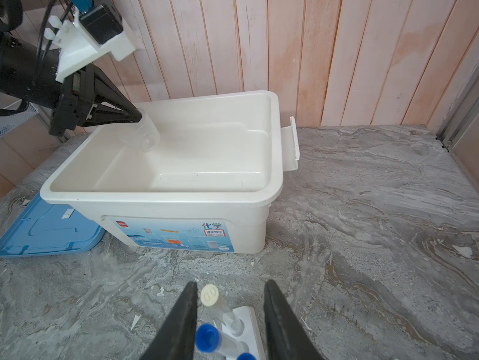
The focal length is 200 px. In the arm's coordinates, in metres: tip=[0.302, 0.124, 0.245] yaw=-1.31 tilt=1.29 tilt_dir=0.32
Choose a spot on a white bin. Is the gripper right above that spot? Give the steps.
White bin: at (159, 199)
Where the gripper would land: below the image
Offset right in the image ≈ -0.088 m
Offset up in the image ≈ 0.113 m
Image right, in the arm's axes = (cos(yaw), sin(yaw)) = (cos(-1.31), sin(-1.31)) = (0.258, -0.966)
Image up, in the arm's axes = (-sin(yaw), cos(yaw)) = (0.966, 0.258)
Move = offset right × image right + offset up × image up = -0.088 × (0.258, -0.966) + 0.113 × (0.966, 0.258) = (0.086, 0.114) m
Target = tip + move = (0.302, 0.124) + (0.086, 0.114) = (0.388, 0.238) m
Distance to move = √(0.086² + 0.114²) = 0.143 m
Lined up (within 0.02 m)? 0.143 ≥ 0.02, so no
